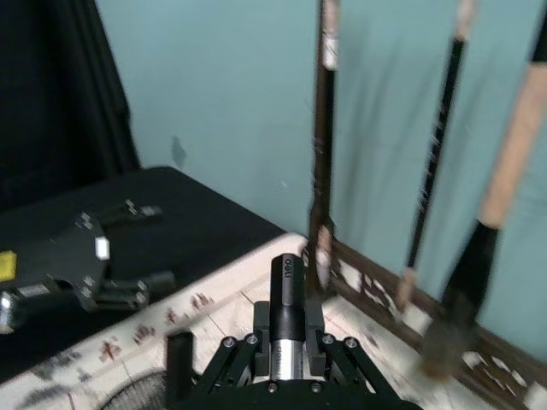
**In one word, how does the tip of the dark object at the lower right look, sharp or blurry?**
Blurry

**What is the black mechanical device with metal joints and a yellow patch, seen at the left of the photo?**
It is part of another robot arm with a gripper.

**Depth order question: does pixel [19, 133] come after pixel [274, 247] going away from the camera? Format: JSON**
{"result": true}

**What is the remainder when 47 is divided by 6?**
The remainder is 5.

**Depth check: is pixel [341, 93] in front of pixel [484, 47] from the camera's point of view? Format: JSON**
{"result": false}

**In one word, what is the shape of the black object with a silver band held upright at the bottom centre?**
Cylindrical

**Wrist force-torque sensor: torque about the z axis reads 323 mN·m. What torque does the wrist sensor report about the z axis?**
The wrist sensor reports 323 mN·m about the z axis.

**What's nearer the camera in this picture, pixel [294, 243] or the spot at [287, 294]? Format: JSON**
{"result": "spot at [287, 294]"}

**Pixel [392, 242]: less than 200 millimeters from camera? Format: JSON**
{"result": false}

